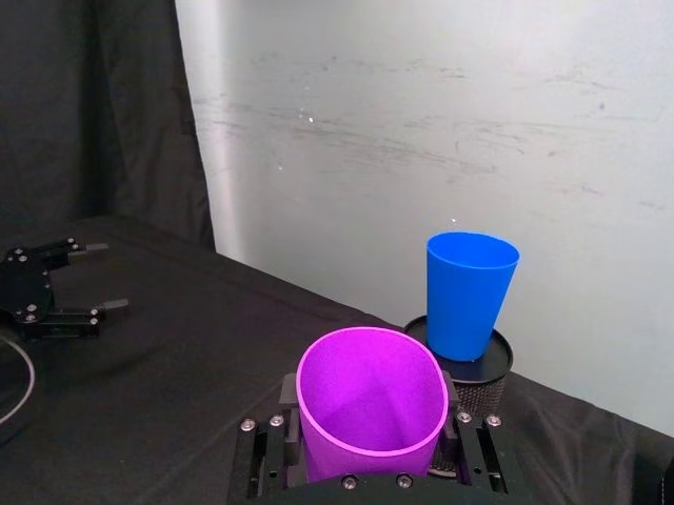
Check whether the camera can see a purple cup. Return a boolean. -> true
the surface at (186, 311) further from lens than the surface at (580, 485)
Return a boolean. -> true
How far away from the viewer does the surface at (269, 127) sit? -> About 0.913 meters from the camera.
